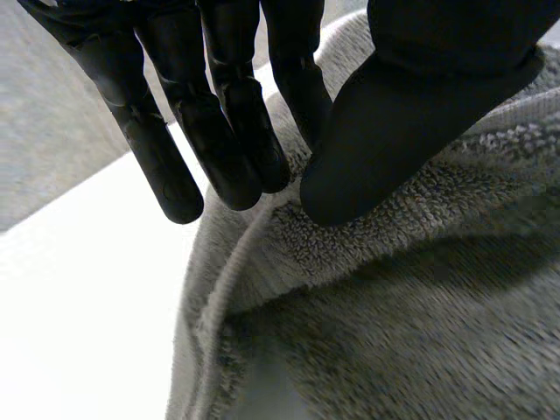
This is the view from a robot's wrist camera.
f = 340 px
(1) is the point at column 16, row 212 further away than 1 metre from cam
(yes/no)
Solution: No
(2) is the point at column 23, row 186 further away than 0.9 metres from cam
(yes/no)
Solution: No
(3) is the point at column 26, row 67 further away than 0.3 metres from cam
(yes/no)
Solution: Yes
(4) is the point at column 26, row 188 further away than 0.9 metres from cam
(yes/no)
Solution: No
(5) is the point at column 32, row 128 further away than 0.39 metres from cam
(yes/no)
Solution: Yes
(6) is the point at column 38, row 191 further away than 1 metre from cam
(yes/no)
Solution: No
